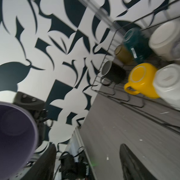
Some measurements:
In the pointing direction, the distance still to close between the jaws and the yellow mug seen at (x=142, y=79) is 0.199 m.
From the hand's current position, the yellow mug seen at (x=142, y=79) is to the right.
